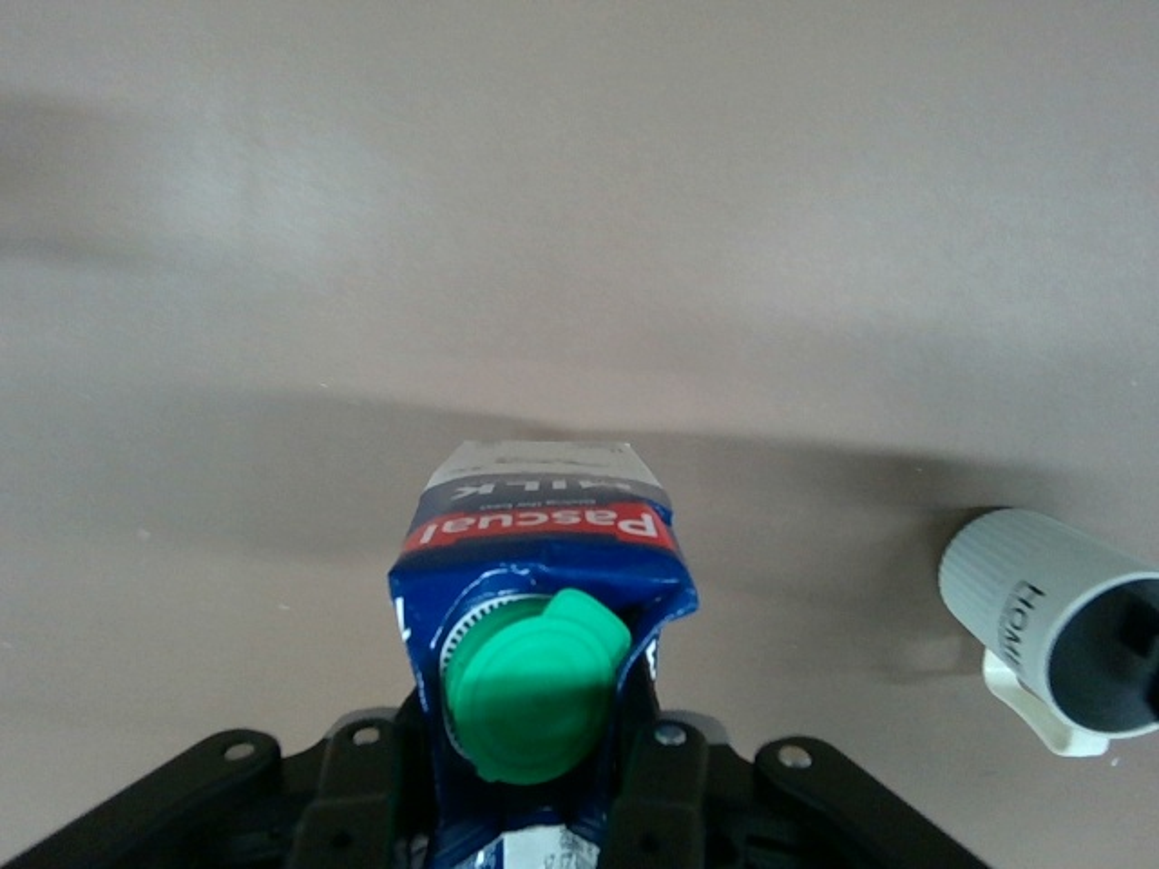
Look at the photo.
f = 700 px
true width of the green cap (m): 0.03
